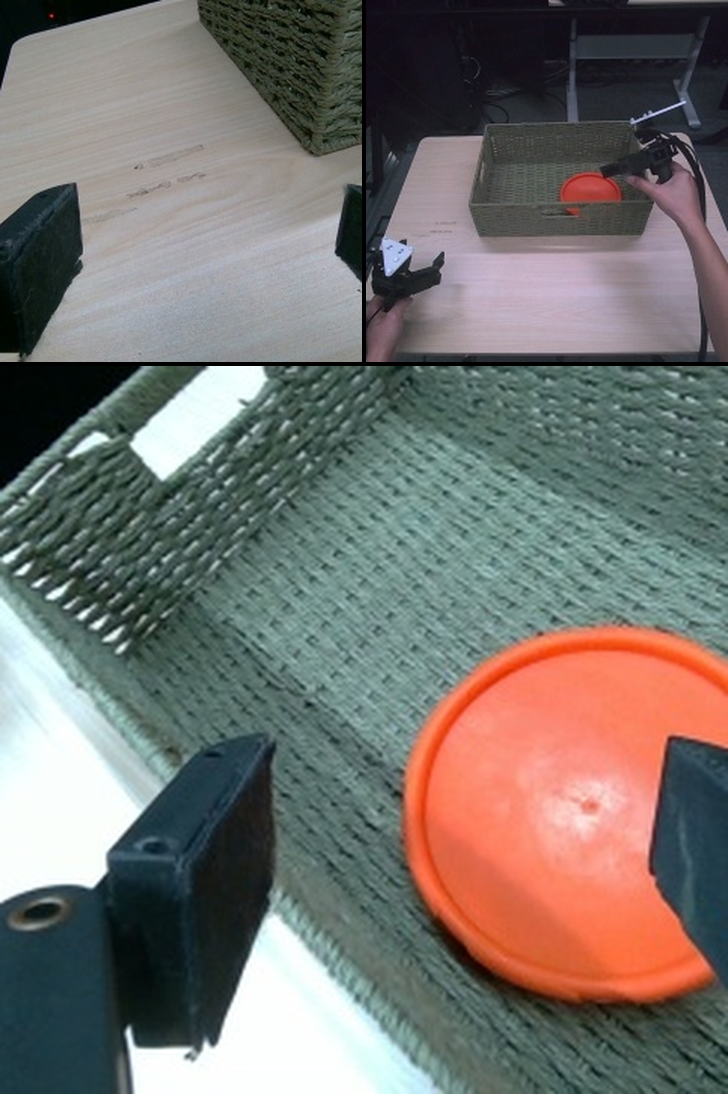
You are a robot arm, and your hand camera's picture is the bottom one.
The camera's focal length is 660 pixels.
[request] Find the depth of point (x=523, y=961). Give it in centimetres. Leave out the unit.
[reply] 23.7
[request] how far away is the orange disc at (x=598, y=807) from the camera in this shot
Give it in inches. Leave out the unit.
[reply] 9.8
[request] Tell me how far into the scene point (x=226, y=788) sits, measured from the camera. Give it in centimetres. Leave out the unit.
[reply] 8.3
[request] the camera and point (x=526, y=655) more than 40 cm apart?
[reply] no
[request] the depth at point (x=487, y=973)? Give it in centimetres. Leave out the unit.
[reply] 25.3
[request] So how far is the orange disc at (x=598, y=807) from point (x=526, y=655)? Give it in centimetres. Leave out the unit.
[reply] 7.2
